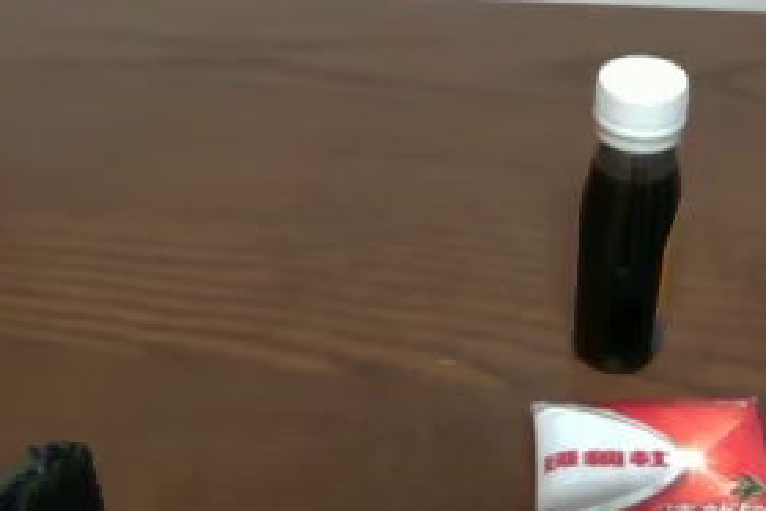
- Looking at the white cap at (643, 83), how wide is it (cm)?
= 2.9
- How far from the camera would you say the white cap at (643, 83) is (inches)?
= 11.1
